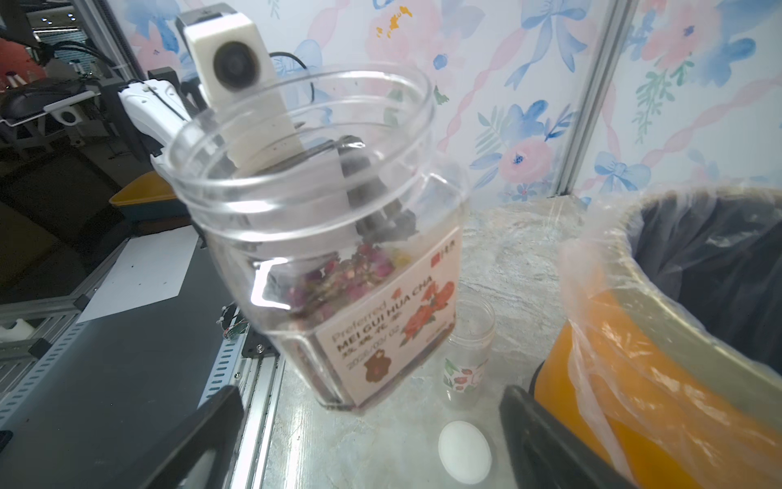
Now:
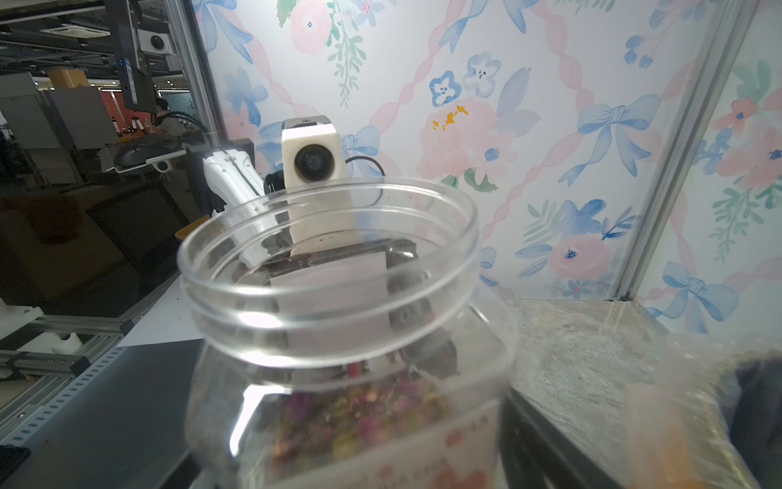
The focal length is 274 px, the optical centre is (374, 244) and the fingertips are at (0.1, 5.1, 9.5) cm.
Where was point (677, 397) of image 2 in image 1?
[597, 238]
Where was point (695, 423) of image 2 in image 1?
[609, 252]
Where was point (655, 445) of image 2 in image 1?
[579, 278]
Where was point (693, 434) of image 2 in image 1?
[606, 261]
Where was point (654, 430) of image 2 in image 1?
[579, 268]
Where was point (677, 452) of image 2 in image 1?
[595, 277]
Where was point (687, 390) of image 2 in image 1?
[604, 231]
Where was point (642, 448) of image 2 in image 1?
[571, 283]
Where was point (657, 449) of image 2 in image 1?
[581, 280]
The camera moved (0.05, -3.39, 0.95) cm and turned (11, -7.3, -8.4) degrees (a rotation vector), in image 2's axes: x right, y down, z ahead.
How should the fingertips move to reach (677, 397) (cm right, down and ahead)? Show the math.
Match in image 1: (597, 238)
Lens distortion: small, but non-square pixels can throw off triangulation
Estimated depth ≈ 20.0 cm
Right of the camera ≈ 22.2 cm
Down from the camera ≈ 10.4 cm
Offset = (right, down, depth) - fingertips = (22.2, 10.4, 20.0) - (0.1, 5.1, 9.5) = (22.1, 5.3, 10.5) cm
Between the fingers? no
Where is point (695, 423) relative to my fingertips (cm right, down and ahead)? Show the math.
Match in image 1: (609, 252)
Lens distortion: small, but non-square pixels can throw off triangulation
Estimated depth ≈ 18.3 cm
Right of the camera ≈ 21.5 cm
Down from the camera ≈ 11.1 cm
Offset = (right, down, depth) - fingertips = (21.5, 11.1, 18.3) - (0.1, 5.1, 9.5) = (21.4, 6.0, 8.8) cm
Between the fingers? no
